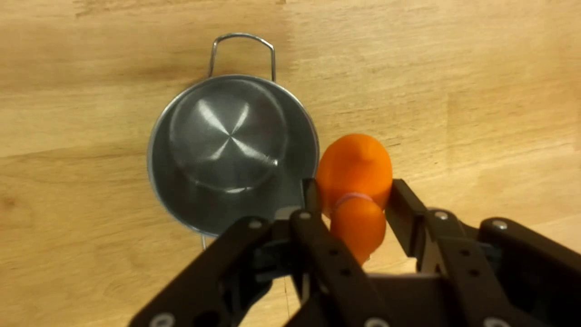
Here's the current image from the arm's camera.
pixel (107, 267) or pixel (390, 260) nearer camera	pixel (107, 267)
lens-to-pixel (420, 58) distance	0.262 metres
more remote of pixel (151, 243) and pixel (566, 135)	pixel (566, 135)
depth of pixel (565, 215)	0.360 metres
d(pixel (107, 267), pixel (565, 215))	0.450 metres
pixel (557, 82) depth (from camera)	0.301 metres
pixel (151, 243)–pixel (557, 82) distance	0.377 metres
